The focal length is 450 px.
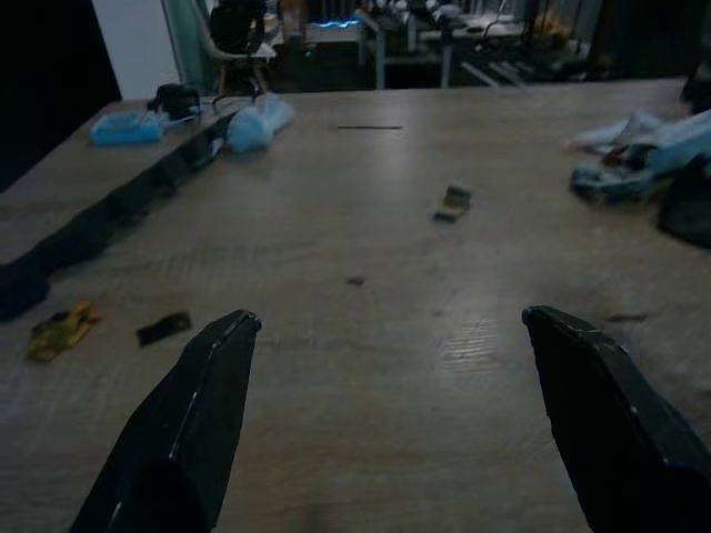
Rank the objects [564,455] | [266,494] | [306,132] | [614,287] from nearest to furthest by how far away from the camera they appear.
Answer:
1. [564,455]
2. [266,494]
3. [614,287]
4. [306,132]

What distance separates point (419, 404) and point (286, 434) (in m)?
0.068

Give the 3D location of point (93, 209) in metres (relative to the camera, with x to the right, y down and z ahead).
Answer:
(-0.220, -0.046, 0.373)

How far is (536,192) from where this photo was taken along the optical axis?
420 mm

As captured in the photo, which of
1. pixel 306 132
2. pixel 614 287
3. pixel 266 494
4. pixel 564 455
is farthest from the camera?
pixel 306 132

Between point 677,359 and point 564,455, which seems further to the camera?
point 677,359

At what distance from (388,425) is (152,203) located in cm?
32.2

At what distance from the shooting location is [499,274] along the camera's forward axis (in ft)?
1.054

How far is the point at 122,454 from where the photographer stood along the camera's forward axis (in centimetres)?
6.8

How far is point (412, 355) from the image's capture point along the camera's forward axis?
0.261 m

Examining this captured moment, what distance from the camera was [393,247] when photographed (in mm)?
354

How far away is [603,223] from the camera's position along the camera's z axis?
1.219 ft

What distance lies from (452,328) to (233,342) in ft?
0.673

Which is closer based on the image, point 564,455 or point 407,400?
point 564,455

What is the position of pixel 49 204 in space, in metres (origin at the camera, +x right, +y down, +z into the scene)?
(-0.301, -0.058, 0.438)

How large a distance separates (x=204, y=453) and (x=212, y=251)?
300mm

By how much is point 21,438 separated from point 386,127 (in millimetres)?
485

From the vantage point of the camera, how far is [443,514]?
191 millimetres

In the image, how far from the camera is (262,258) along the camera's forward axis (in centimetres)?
34.7

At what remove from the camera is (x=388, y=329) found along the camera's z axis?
0.917ft

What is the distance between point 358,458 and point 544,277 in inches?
7.27

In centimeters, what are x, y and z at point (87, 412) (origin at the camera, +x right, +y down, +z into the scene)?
(-14.3, 7.7, 23.6)
